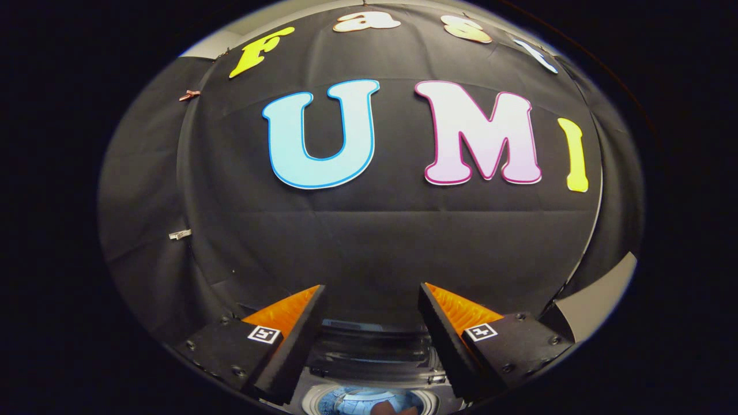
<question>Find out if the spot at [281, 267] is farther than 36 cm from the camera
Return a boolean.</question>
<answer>true</answer>
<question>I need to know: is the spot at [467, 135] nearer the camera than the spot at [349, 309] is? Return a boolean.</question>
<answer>true</answer>
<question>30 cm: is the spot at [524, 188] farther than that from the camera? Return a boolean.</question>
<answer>true</answer>
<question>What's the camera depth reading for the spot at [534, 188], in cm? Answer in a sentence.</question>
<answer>Looking through the camera, the spot at [534, 188] is about 40.3 cm away.</answer>
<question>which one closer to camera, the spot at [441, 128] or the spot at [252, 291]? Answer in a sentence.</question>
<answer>Of the spot at [441, 128] and the spot at [252, 291], the shallower in depth is the spot at [441, 128].</answer>
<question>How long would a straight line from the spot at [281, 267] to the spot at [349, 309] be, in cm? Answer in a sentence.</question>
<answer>The actual distance between the spot at [281, 267] and the spot at [349, 309] is close to 27.3 cm.</answer>
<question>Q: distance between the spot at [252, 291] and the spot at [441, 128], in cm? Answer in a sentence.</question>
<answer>The 3D distance between the spot at [252, 291] and the spot at [441, 128] comes to 90.4 cm.</answer>
